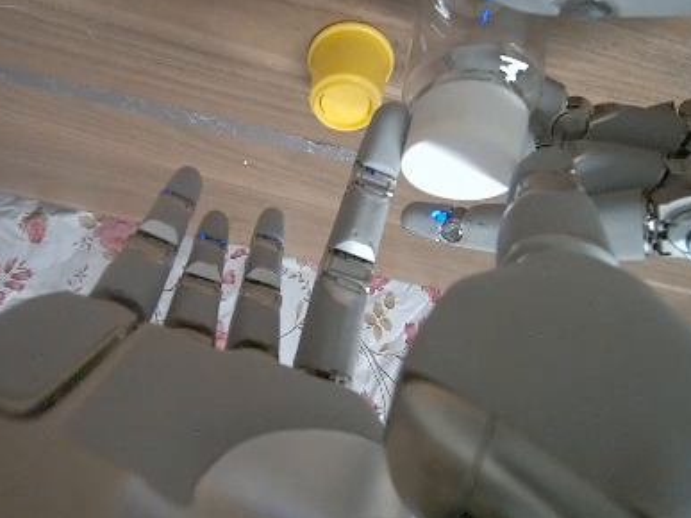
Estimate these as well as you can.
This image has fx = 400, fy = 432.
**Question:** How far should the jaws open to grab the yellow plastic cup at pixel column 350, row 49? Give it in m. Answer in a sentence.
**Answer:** The real-world width of the yellow plastic cup at pixel column 350, row 49 is close to 0.047 metres.

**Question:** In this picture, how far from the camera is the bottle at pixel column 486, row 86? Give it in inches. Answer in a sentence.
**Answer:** From where the picture was taken, the bottle at pixel column 486, row 86 is about 5.8 inches away.

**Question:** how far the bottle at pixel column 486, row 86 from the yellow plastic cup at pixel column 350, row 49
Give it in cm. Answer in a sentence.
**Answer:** Taking depth into account, the bottle at pixel column 486, row 86 and the yellow plastic cup at pixel column 350, row 49 are 10.8 centimetres apart.

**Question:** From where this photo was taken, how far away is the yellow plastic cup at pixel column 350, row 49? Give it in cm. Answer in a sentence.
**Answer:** The camera sees the yellow plastic cup at pixel column 350, row 49 at a depth of 23.2 centimetres.

